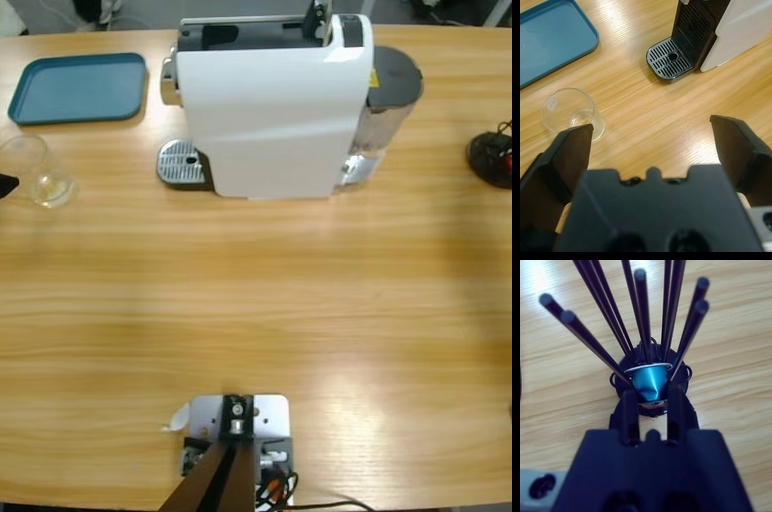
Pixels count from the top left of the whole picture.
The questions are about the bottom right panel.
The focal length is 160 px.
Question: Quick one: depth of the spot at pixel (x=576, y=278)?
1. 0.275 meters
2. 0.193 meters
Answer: 1. 0.275 meters

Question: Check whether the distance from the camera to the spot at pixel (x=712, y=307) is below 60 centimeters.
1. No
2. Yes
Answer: 2. Yes

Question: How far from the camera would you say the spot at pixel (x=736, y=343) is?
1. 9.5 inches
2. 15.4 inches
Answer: 1. 9.5 inches

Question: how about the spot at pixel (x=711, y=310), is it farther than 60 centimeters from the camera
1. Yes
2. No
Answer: 2. No

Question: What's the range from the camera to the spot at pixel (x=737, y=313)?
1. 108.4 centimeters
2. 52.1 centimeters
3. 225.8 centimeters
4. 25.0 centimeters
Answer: 4. 25.0 centimeters

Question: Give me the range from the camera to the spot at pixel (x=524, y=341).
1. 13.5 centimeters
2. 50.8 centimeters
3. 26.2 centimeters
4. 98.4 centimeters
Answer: 3. 26.2 centimeters

